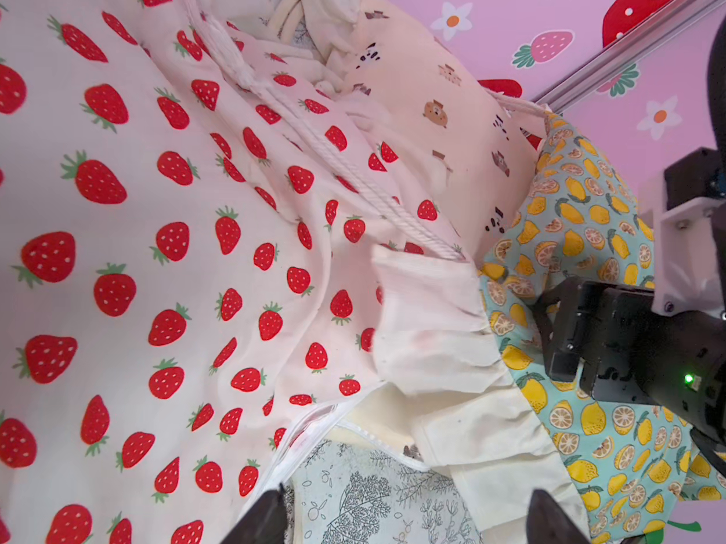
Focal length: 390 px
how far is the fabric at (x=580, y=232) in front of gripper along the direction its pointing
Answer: approximately 9.1 inches
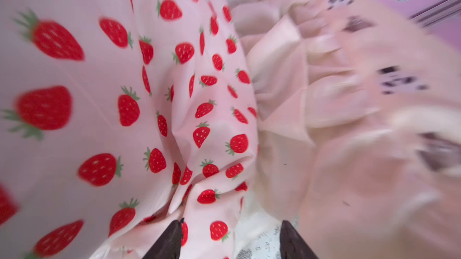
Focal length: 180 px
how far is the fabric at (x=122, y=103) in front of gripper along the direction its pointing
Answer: approximately 1.1 inches
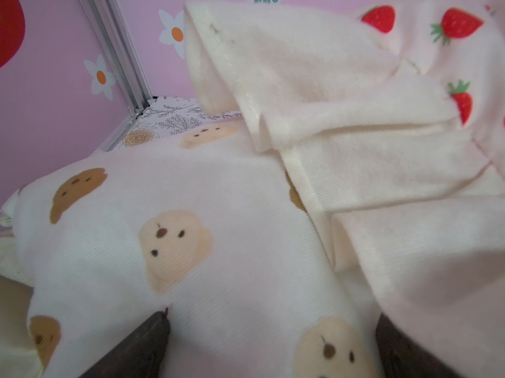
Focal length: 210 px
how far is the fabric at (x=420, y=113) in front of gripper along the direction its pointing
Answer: approximately 1.7 inches
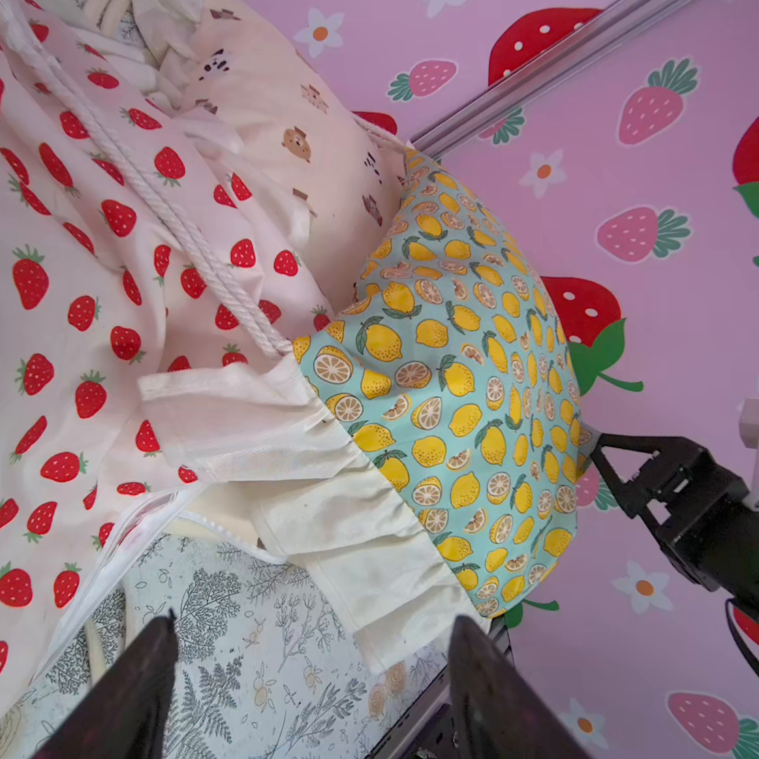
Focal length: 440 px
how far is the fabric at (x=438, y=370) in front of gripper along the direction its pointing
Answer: approximately 6.3 inches
